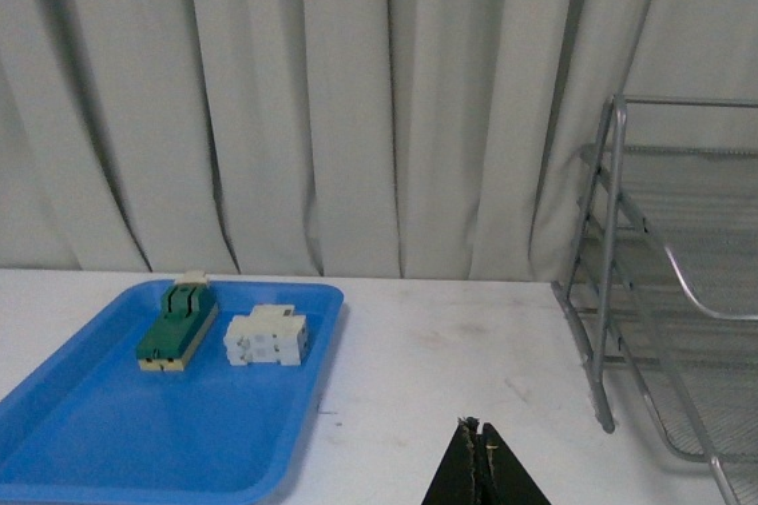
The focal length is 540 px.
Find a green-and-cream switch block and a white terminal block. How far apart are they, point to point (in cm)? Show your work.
Green-and-cream switch block: at (177, 329), depth ≈ 55.9 cm
White terminal block: at (266, 340), depth ≈ 54.2 cm
Gap across the image ≈ 10.0 cm
Depth gap = 55.9 - 54.2 = 1.7 cm
Distance = √(gap across the image² + depth gap²) = √(10.0² + 1.7²) = 10.1 cm
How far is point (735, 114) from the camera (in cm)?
59.9
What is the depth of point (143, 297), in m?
0.640
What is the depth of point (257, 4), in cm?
54.3
